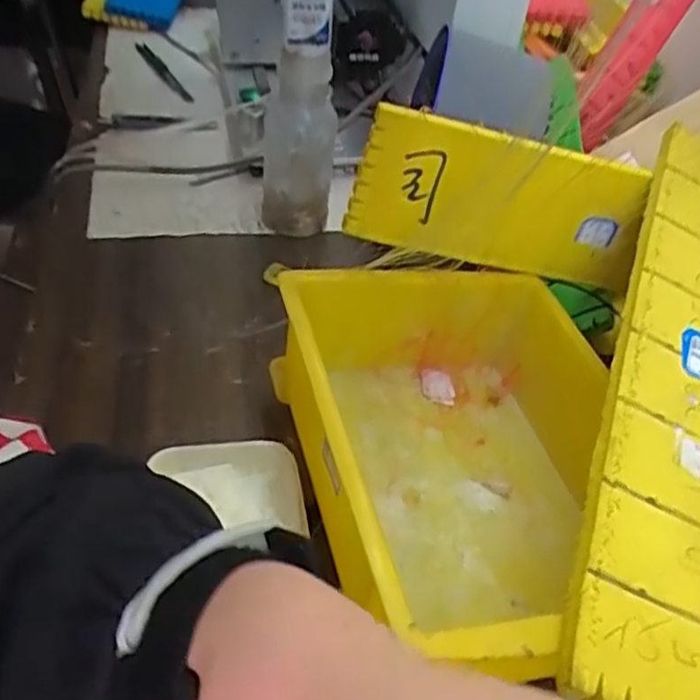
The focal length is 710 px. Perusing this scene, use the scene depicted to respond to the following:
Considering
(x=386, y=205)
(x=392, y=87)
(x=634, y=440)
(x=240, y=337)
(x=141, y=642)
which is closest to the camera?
(x=141, y=642)

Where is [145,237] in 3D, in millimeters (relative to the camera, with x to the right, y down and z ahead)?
(-173, -94, 600)

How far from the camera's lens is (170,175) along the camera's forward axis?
653 millimetres

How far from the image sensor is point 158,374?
489 millimetres

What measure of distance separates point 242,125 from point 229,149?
57 millimetres

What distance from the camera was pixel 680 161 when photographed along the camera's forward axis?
1.421 ft

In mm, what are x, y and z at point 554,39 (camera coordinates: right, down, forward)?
(226, -343, 807)

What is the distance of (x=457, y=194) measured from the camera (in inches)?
17.64

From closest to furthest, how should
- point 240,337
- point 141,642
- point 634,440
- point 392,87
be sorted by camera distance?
point 141,642
point 634,440
point 240,337
point 392,87

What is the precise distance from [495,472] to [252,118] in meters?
0.47

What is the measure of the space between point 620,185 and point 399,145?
142mm

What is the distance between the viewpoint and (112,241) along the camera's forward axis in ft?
1.97

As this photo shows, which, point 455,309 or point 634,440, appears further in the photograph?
point 455,309

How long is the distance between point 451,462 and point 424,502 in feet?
0.12

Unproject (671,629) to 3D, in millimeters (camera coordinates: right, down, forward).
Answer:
(124, 108, 273)

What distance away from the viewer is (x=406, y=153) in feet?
1.38

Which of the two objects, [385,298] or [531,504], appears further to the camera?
[385,298]

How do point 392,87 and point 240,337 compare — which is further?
point 392,87

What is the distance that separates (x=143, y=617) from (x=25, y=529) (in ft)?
0.23

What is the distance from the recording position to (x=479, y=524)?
39.8cm

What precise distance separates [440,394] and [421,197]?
0.13 meters

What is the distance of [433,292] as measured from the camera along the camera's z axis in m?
0.47

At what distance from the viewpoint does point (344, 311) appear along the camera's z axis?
1.474 feet
